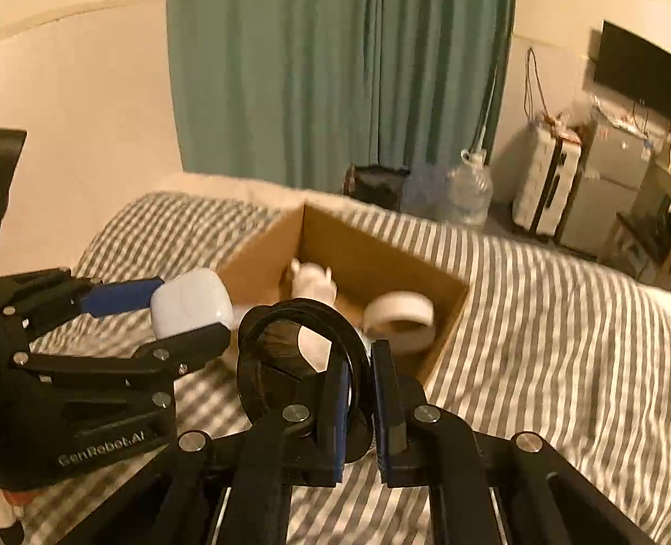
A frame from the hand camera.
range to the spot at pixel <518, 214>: 1.69 m
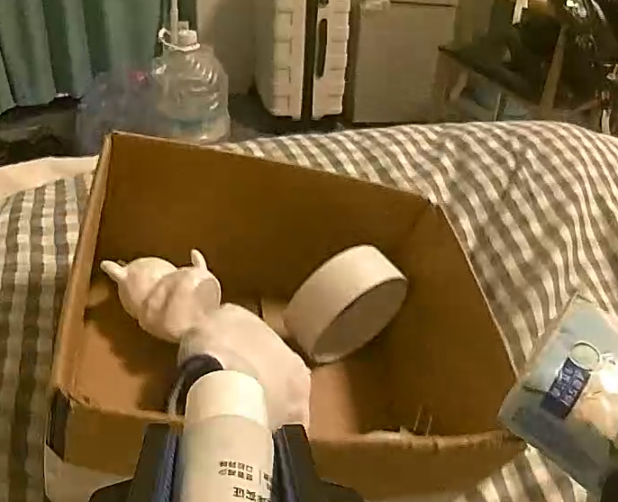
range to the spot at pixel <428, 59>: 2.01 m
